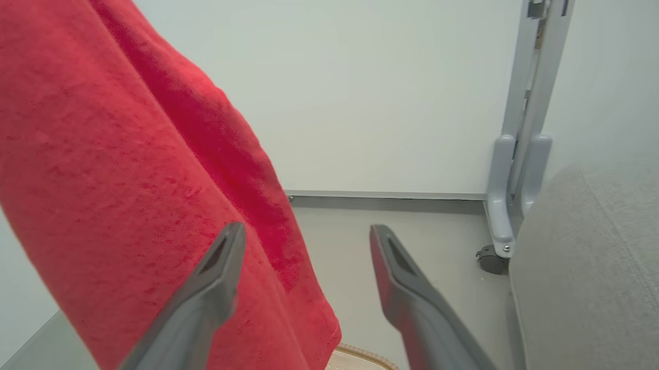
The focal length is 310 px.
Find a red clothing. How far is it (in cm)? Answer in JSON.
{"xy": [123, 160], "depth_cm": 11.0}
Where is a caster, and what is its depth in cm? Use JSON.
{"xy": [492, 262], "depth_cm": 66.5}
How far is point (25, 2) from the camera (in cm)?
9.8
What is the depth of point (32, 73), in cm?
9.5
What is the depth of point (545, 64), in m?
0.583
